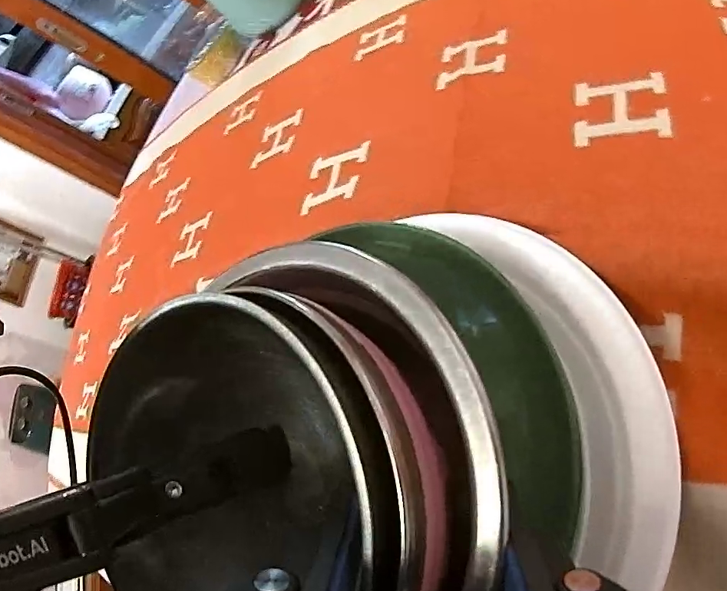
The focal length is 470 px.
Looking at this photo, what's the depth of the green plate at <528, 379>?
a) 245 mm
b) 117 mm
b)
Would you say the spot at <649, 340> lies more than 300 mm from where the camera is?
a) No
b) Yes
a)
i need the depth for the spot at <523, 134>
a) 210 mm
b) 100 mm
a)
